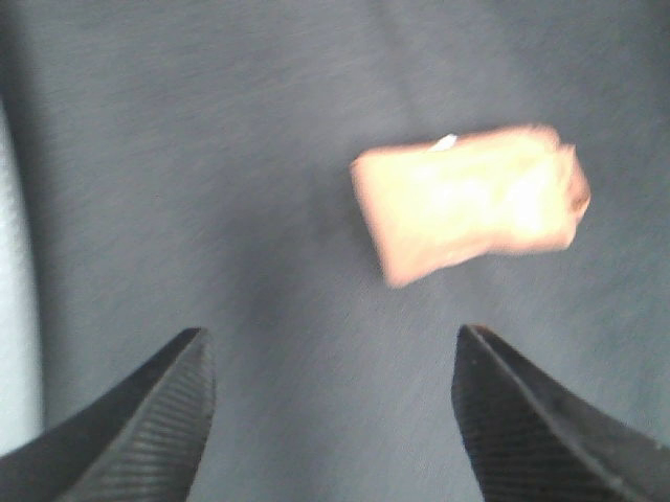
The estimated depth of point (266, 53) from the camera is 43.8 cm.
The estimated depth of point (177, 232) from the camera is 40.9 cm.
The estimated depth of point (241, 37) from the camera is 43.7 cm.
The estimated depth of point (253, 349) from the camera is 40.4 cm.
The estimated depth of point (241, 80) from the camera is 43.2 cm.
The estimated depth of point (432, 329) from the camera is 42.3 cm.
